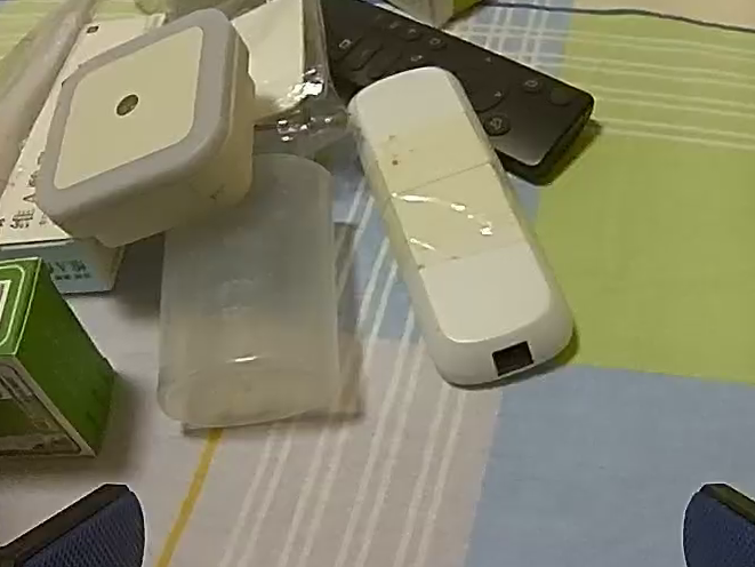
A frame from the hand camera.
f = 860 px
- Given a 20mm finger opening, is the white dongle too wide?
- yes
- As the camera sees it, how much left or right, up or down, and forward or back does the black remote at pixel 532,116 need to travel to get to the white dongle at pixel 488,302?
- 20mm to the left / 61mm down / 51mm back
